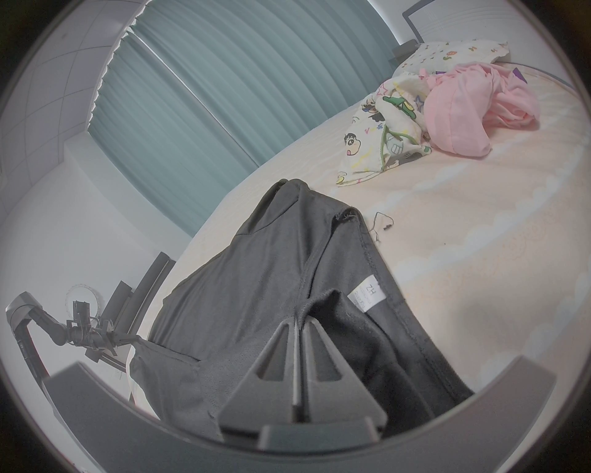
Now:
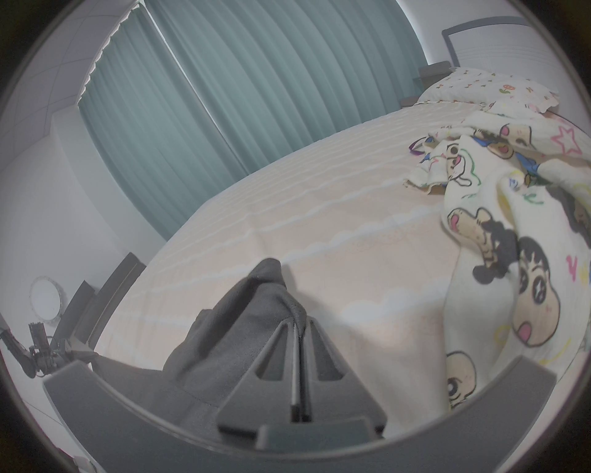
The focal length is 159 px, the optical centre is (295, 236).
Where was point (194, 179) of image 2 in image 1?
[213, 178]
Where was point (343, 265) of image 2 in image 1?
[312, 173]
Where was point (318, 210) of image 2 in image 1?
[305, 163]
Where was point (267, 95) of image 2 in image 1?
[264, 98]
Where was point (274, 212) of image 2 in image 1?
[284, 173]
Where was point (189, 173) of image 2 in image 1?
[208, 174]
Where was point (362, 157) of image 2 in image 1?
[332, 134]
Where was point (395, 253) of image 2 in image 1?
[330, 163]
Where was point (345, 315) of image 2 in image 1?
[311, 182]
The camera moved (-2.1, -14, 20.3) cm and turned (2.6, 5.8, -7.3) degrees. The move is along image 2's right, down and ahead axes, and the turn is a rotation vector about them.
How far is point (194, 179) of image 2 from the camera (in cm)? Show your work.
In image 1: (213, 178)
Lens distortion: too large to triangulate
Depth ~ 127.6 cm
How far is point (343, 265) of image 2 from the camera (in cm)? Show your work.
In image 1: (312, 173)
Lens distortion: small
Without the rotation = (312, 173) rotated by (-2.6, -5.8, 7.3) degrees = (303, 183)
Parallax in y = 183 - 265 = -82 px
Pixels from centre = 183 - 236 = -53 px
Depth = (focal length * move down - pixels from centre * move ahead) / parallax = (159 * (-14) - (-53) * 20.3) / (-82) = (-2226 - (-1075.9)) / (-82) = -1150.1 / (-82) = 14.0 cm
